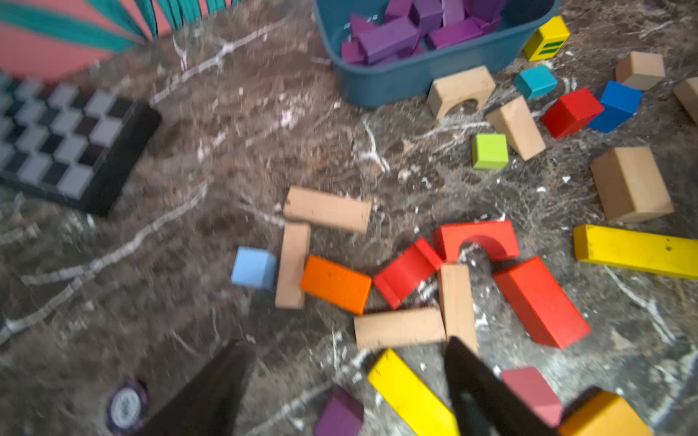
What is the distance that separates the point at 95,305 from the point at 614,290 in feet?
1.654

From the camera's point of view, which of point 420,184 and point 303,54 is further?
point 303,54

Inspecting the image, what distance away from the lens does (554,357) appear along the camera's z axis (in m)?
0.204

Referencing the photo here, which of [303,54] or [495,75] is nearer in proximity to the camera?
[495,75]

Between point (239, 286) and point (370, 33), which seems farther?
point (370, 33)

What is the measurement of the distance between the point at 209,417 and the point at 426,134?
28.7 cm

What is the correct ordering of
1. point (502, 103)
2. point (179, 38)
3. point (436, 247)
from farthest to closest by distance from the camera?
point (179, 38) → point (502, 103) → point (436, 247)

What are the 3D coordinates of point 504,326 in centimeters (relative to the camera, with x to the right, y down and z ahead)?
(14.2, 9.5, 21.5)

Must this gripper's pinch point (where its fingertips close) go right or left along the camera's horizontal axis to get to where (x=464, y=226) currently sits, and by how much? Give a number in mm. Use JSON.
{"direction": "right", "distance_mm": 107}

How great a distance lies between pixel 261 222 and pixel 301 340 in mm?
121

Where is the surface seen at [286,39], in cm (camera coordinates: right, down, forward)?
(-8.2, -23.4, 35.7)

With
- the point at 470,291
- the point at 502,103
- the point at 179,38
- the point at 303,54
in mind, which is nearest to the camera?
the point at 470,291

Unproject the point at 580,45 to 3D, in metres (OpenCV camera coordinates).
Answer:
(0.293, -0.191, 0.301)

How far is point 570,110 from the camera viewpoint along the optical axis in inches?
9.48

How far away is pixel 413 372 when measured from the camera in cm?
21.1

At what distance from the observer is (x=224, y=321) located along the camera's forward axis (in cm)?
24.1

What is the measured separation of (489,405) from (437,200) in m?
0.207

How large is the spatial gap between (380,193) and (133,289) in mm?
280

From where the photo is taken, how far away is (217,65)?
0.355 meters

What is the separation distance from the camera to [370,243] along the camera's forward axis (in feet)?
0.821

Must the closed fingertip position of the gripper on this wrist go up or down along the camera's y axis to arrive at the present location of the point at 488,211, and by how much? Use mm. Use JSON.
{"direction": "up", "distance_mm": 50}

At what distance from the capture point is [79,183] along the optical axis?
0.905 ft

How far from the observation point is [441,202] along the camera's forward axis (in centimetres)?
25.6

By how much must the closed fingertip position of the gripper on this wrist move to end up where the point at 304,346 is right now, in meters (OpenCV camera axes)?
(-0.036, 0.066, 0.131)

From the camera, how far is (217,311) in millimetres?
244

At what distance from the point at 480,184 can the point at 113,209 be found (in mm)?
425

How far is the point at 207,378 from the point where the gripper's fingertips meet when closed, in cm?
4.6
